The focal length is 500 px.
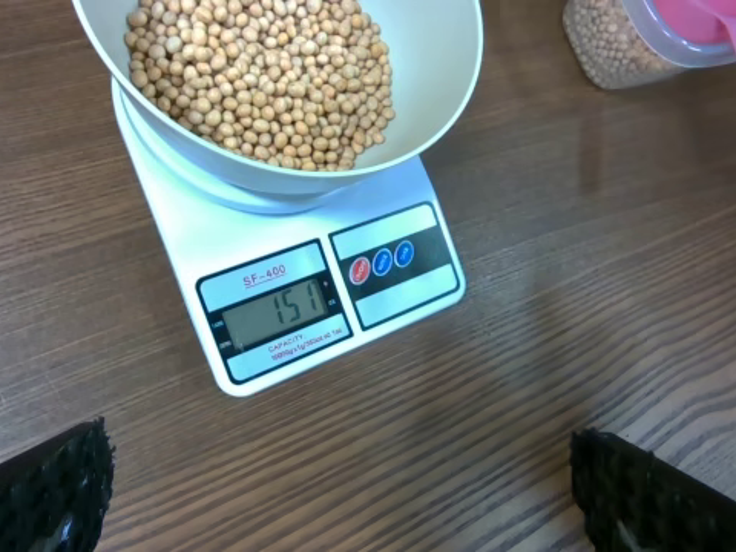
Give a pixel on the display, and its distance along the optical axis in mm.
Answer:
(278, 308), 254 mm

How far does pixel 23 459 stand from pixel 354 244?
0.687 feet

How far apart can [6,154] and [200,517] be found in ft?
0.669

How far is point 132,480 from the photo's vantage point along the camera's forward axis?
0.232m

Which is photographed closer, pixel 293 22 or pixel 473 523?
pixel 293 22

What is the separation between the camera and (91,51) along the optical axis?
0.265 meters

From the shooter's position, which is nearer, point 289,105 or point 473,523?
point 289,105

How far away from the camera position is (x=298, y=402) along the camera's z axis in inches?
10.46

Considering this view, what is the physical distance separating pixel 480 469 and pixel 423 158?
0.639ft

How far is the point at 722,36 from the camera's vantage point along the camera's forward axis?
1.107 feet

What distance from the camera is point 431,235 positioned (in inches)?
11.45

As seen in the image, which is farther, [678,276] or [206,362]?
[678,276]

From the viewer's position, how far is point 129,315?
0.805 feet

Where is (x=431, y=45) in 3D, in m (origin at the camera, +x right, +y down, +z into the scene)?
(0.032, -0.116, 0.250)

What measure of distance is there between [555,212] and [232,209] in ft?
0.739

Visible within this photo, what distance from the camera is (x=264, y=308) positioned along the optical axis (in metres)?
0.251

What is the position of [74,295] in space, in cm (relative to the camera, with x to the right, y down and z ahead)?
(-14.4, 0.9, 23.9)

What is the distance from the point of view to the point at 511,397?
0.310 metres
